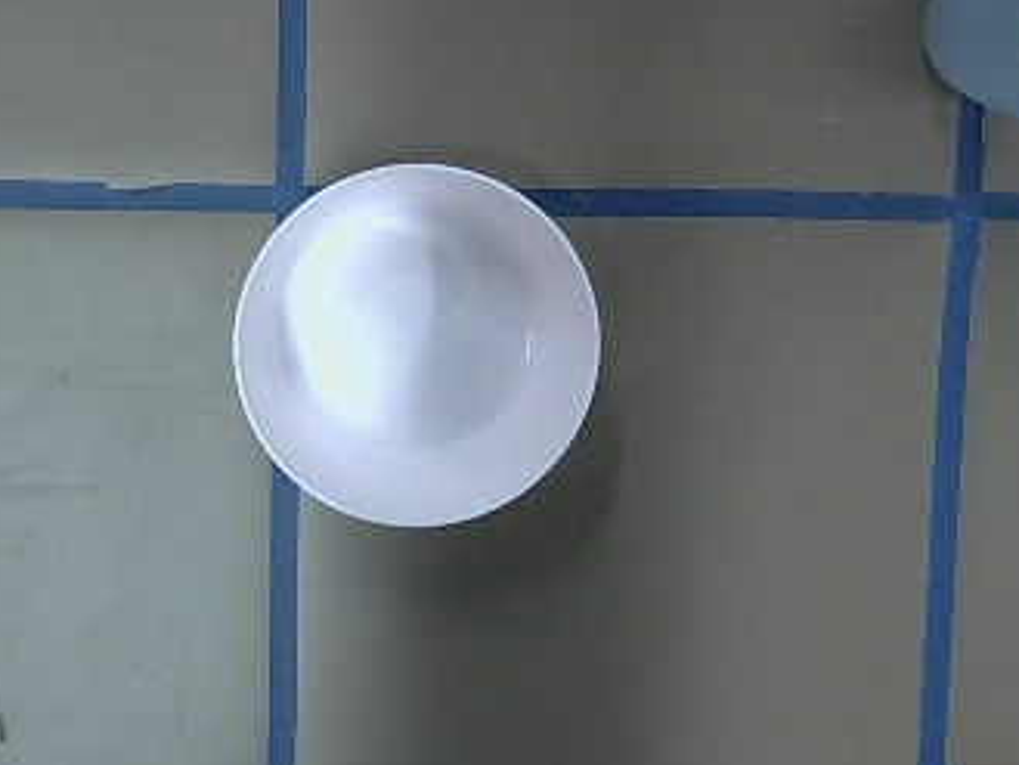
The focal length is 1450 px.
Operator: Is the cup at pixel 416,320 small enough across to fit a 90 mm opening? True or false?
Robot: False.
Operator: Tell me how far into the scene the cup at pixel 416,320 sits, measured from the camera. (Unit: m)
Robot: 0.506 m.
